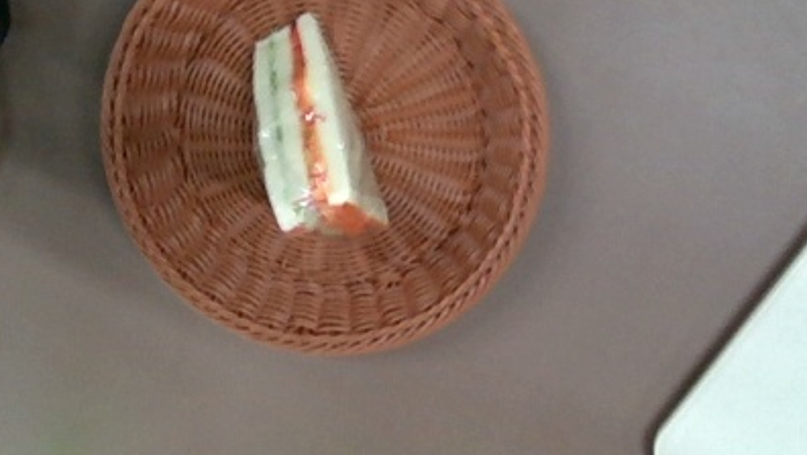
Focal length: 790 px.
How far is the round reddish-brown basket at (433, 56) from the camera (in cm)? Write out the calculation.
True size ≈ 29.1 cm
Opposite edges: (102, 132), (547, 132)
Size in pixels = 547 − 102 = 445 px
Distance from the camera = focal length × true size / size in pixels = 790 × 29.1 / 445 = 51.7 cm
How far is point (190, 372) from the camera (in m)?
0.628
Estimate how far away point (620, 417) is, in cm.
61.5
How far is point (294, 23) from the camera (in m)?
0.519
